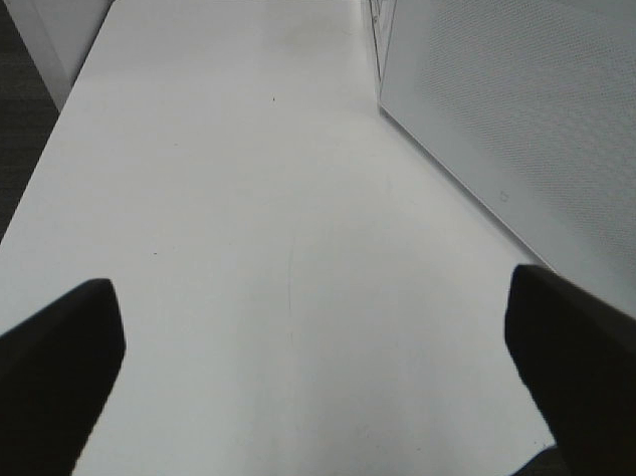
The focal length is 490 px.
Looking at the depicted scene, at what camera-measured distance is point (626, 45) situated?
0.266 meters

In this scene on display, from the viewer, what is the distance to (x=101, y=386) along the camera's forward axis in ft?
0.371

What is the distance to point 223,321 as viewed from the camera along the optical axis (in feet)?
1.308

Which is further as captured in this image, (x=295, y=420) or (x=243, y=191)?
(x=243, y=191)

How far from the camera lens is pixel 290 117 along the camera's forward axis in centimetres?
54.3

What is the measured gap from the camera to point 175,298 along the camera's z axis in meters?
0.410

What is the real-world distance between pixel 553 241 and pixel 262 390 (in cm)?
24.3

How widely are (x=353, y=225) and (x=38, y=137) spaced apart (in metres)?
1.839

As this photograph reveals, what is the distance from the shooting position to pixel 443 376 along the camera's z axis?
377mm

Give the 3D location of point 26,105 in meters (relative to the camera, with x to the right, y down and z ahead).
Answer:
(-1.178, -0.535, 1.996)

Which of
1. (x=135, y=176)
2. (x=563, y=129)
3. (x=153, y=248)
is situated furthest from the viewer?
(x=135, y=176)

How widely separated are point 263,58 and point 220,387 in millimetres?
408

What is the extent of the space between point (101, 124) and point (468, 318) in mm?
421

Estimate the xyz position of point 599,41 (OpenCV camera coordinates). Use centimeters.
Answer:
(15.9, -11.1, 28.0)

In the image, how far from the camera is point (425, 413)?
0.361m

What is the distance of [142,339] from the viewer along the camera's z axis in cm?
38.9

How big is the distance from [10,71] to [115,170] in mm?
2096

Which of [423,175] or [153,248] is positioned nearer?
[153,248]

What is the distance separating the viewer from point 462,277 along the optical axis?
428mm

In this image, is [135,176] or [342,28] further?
[342,28]

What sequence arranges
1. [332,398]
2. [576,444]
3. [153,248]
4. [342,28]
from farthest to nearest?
[342,28], [153,248], [332,398], [576,444]

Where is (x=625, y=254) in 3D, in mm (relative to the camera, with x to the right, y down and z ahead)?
(195, 10, 319)

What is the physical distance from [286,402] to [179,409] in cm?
7.6
